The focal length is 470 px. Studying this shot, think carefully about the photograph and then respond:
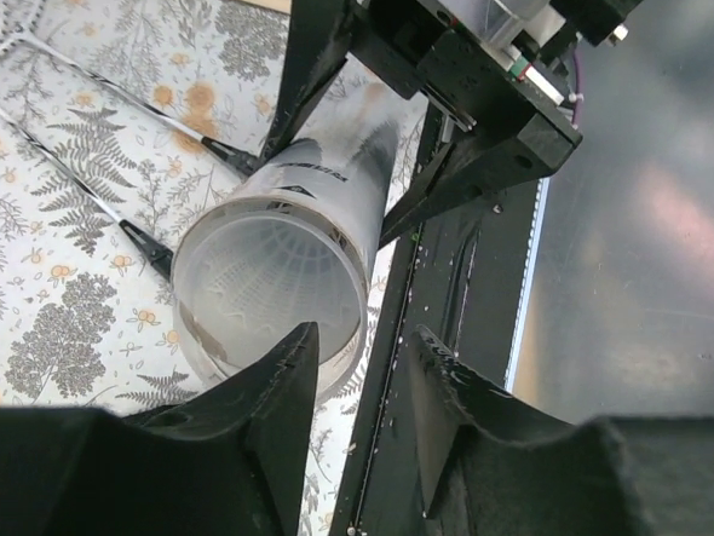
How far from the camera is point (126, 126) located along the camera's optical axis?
50.0cm

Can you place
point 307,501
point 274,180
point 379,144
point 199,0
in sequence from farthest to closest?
point 199,0, point 307,501, point 379,144, point 274,180

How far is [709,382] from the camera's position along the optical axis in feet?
1.673

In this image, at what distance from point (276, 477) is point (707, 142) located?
0.669 metres

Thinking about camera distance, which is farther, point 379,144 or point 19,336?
point 19,336

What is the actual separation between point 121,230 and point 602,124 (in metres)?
0.548

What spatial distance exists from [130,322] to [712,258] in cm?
64.5

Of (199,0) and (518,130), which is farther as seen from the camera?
(199,0)

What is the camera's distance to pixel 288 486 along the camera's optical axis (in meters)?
0.099

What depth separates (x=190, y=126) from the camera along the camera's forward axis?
0.505m

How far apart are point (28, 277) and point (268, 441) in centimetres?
49.9

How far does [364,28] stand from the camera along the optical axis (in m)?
0.199

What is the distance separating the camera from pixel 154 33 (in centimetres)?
51.8

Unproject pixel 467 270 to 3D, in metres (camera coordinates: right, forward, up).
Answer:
(0.119, 0.505, -0.003)

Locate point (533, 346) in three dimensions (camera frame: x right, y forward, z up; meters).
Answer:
(0.189, 0.498, -0.084)

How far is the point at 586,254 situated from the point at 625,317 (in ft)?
0.267

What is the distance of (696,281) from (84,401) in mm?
667

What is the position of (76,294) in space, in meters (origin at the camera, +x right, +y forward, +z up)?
(-0.278, 0.471, -0.027)

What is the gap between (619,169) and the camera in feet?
1.770

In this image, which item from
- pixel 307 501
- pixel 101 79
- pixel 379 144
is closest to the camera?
pixel 379 144

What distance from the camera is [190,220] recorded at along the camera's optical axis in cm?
49.1

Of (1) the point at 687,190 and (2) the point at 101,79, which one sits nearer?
(2) the point at 101,79

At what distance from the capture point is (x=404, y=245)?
507mm
